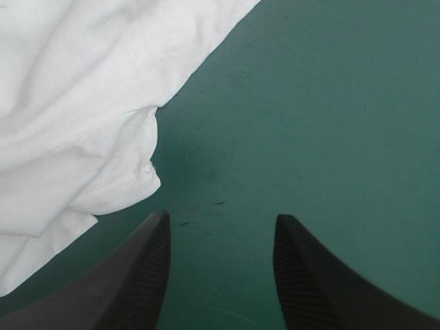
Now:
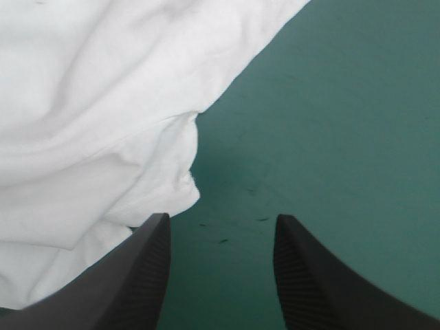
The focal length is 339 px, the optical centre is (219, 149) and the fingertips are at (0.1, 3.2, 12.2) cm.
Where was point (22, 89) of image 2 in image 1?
out of view
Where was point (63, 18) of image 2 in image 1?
[25, 20]
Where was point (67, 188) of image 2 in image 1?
[32, 181]
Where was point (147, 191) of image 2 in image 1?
[110, 181]
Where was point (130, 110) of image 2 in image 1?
[91, 105]
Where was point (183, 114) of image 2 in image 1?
[143, 108]
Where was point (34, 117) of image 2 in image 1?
[1, 114]
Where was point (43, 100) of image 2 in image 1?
[8, 98]
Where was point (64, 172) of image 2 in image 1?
[29, 165]
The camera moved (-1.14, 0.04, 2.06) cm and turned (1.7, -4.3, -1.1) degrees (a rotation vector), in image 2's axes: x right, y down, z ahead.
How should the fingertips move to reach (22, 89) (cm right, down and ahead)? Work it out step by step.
Same point in image 1: out of view, so can't triangulate
Depth by eye ≈ 20.8 cm
Right of the camera ≈ -11.9 cm
Down from the camera ≈ -3.6 cm
From the fingertips = (right, down, depth) - fingertips = (-11.9, -3.6, 20.8) - (0.1, 3.2, 12.2) = (-12.0, -6.8, 8.6) cm
If I closed now, would that point be between the fingertips? no
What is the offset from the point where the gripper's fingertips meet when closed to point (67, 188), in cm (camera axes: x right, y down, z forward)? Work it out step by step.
Same point in image 1: (32, 181)
Lens distortion: small
Without the rotation = (32, 181) rotated by (-1.7, 4.3, 1.1) degrees = (63, 187)
Shift in x = 63 - 67 = -4 px, too small to triangulate
Depth by eye ≈ 21.7 cm
Right of the camera = (x - centre x) × depth / focal length = (67 - 219) × 21.7 / 339 = -9.7 cm
Down from the camera = (y - centre y) × depth / focal length = (188 - 149) × 21.7 / 339 = 2.5 cm
From the fingertips = (right, down, depth) - fingertips = (-9.7, 2.5, 21.7) - (0.1, 3.2, 12.2) = (-9.8, -0.7, 9.5) cm
If I closed now, would that point be between the fingertips? no
